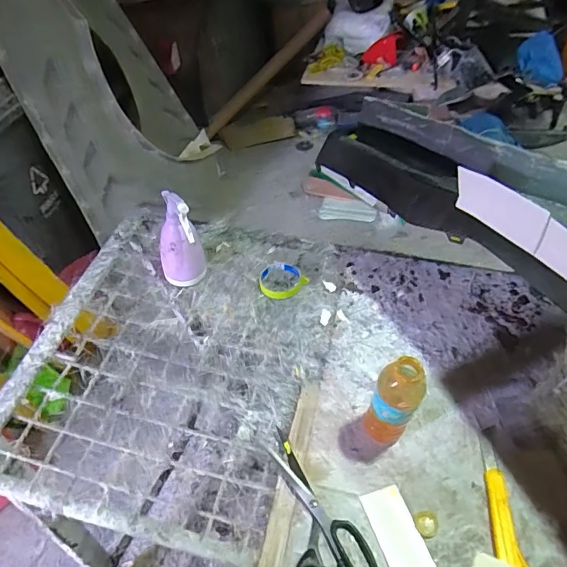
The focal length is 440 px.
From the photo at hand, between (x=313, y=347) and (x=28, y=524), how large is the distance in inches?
44.36

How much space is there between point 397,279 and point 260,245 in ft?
0.943

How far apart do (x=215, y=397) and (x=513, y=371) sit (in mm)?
496

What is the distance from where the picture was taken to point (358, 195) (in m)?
2.059

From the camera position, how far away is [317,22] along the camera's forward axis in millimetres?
2421

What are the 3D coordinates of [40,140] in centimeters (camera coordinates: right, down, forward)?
(-78.6, -46.2, 144.2)

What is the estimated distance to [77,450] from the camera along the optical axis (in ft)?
2.240

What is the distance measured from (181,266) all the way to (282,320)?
217 millimetres

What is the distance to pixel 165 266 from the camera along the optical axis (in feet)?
2.792

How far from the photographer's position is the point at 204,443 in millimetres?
692

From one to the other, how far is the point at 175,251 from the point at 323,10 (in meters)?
2.196

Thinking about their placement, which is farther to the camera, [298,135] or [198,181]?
[298,135]

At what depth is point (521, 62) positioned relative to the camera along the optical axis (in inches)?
77.91

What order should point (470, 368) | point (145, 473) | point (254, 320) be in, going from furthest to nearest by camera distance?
point (254, 320), point (470, 368), point (145, 473)

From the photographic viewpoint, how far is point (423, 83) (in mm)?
2057

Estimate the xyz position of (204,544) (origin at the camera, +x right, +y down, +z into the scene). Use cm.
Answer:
(-10.8, 35.6, 60.7)

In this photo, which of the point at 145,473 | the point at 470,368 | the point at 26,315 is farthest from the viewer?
the point at 26,315

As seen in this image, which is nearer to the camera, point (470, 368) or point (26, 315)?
point (470, 368)

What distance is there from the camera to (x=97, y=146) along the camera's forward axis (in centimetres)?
154.3

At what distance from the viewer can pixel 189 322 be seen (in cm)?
83.7

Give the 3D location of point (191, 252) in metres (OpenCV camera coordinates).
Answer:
(-0.171, -0.058, 0.823)

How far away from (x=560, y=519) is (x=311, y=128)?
2283 mm

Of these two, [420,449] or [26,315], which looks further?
[26,315]
